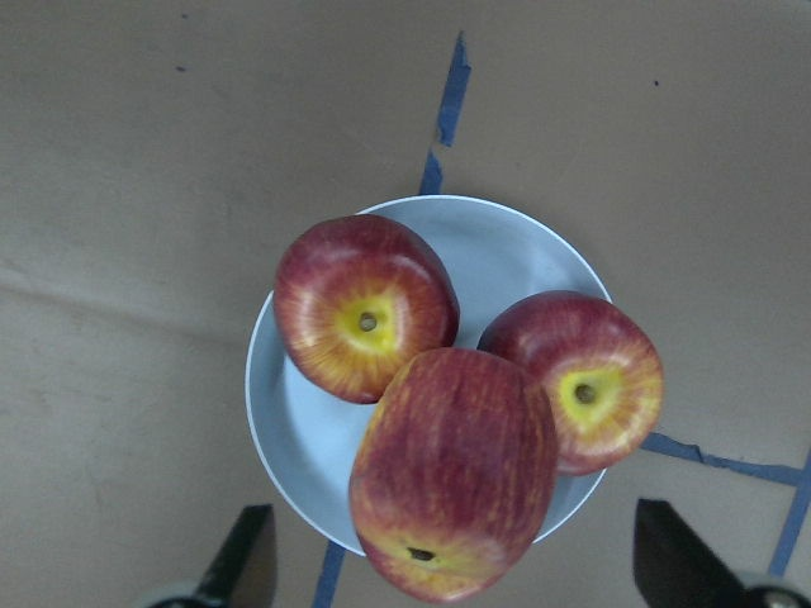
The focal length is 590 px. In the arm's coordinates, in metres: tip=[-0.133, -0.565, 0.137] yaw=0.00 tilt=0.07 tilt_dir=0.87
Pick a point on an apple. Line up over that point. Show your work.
Apple: at (451, 480)
Going straight down, the gripper lands at: (447, 501)
Offset right in the image: about 0.002 m
Offset up in the image: about 0.006 m
Image right, in the arm's axes = (cos(yaw), sin(yaw)) = (cos(0.00), sin(0.00)) = (1.000, 0.000)
Image up, in the arm's axes = (-sin(yaw), cos(yaw)) = (0.000, 1.000)
Move = offset right * image right + offset up * image up = 0.002 * (1.000, 0.000) + 0.006 * (0.000, 1.000) = (0.002, 0.006) m
Goal = tip + move = (-0.133, -0.565) + (0.002, 0.006) = (-0.131, -0.559) m
Distance to move = sqrt(0.002^2 + 0.006^2) = 0.006 m
Lined up to begin with (within 0.02 m)? 0.006 < 0.02, so yes
